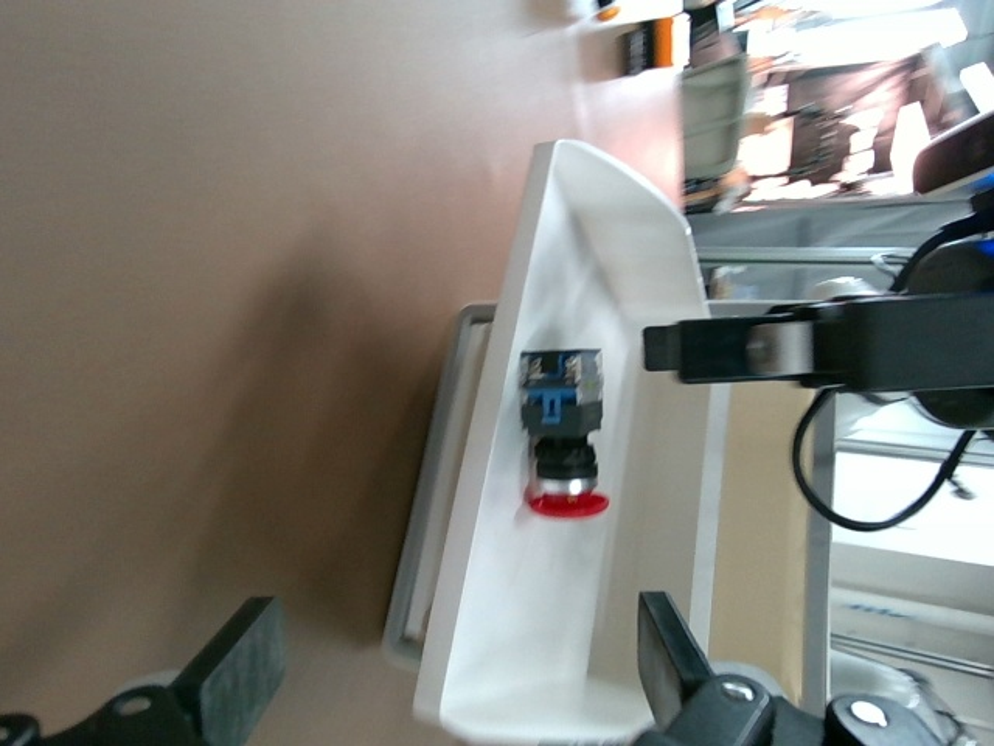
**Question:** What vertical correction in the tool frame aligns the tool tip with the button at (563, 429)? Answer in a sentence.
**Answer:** To bring the jaws onto the button at (563, 429) vertically in the wrist view, the gripper should travel 1.1 in up.

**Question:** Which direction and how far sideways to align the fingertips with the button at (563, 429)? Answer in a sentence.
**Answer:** The lateral offset of the button at (563, 429) from the gripper fingertips is 1.5 in right.

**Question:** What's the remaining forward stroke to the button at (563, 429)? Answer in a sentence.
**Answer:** In the pointing direction, the distance still to close between the jaws and the button at (563, 429) is 4.7 in.

